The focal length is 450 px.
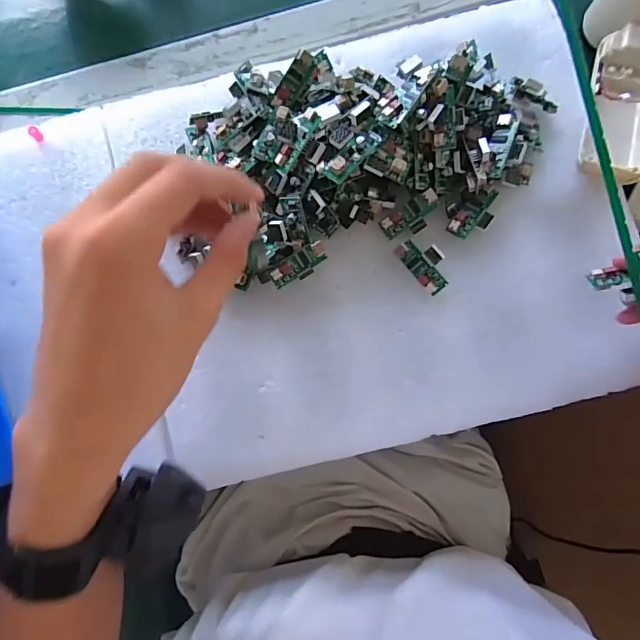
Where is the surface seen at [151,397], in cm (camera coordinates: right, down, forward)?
(-7.4, 3.4, 19.5)

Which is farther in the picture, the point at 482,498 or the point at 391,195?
the point at 482,498

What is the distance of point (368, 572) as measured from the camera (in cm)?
32.5

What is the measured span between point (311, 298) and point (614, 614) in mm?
358

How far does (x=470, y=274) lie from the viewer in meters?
0.298

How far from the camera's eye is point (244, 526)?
0.407m

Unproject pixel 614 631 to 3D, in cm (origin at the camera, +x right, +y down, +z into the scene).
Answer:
(23.3, 24.8, 37.6)

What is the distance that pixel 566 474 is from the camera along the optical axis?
46.4 centimetres

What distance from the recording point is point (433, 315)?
0.978 feet

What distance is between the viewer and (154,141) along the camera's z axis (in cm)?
30.9

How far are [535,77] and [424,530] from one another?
1.194 feet

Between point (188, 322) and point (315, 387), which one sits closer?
point (188, 322)

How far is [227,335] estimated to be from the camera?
11.58 inches

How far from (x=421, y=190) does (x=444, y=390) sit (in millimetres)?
128

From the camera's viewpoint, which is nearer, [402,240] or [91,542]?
[91,542]

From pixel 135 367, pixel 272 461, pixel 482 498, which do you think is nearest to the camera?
pixel 135 367

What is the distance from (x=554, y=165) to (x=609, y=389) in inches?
5.93

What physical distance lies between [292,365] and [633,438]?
317 millimetres

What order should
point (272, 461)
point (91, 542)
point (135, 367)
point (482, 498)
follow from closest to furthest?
point (135, 367) → point (91, 542) → point (272, 461) → point (482, 498)

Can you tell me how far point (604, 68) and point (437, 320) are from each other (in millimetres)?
209

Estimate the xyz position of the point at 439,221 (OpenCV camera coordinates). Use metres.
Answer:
(0.077, -0.065, 0.299)

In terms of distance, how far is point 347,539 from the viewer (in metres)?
0.377

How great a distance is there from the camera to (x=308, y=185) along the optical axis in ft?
0.902
